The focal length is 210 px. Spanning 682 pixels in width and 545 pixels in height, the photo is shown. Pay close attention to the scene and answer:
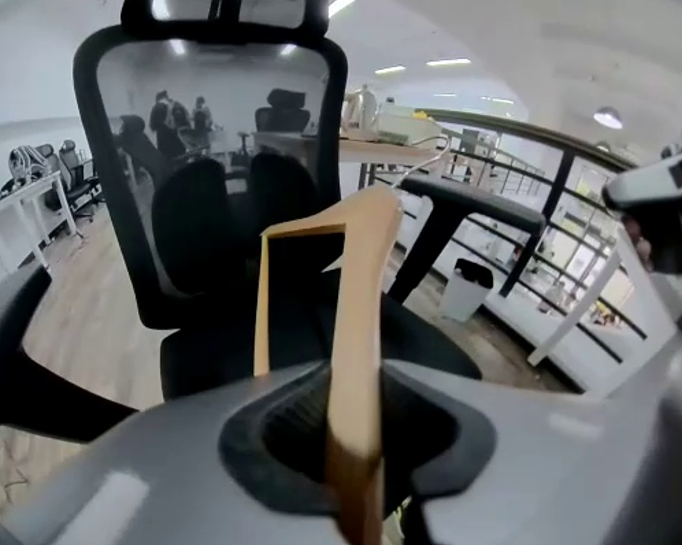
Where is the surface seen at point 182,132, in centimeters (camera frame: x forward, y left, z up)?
(23.8, 25.3, 21.6)

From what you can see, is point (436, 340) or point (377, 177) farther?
point (377, 177)

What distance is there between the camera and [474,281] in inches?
39.36

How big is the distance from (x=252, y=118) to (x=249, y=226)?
0.200m

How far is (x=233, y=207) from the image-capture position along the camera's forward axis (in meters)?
0.342

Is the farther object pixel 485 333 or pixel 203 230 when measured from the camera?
pixel 485 333

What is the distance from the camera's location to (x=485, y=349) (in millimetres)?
875

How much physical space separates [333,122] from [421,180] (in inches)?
9.37

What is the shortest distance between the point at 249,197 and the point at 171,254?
0.171m

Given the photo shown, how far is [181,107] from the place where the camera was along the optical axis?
0.218 meters

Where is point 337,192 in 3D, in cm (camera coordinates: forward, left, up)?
(45.5, 0.9, 18.5)

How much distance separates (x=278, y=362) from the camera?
33.5cm

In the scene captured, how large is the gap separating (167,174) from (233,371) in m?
0.336

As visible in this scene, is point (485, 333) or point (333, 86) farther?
point (485, 333)

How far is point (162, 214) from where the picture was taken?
0.267m

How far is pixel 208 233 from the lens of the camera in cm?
33.1

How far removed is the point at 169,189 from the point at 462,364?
58.9 cm

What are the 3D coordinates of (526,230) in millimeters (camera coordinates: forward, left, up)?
(220, -255, 54)

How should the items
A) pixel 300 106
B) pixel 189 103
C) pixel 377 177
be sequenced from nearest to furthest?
pixel 189 103
pixel 300 106
pixel 377 177

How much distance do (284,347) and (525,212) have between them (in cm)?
44.5

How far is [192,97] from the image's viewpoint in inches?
8.70

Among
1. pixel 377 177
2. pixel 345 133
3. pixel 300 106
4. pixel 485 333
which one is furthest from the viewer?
pixel 377 177

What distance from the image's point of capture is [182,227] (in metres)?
0.298
